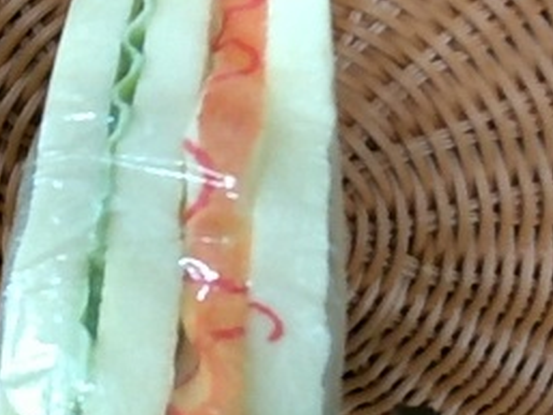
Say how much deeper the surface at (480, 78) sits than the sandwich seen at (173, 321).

76 mm

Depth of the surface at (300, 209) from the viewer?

134 mm

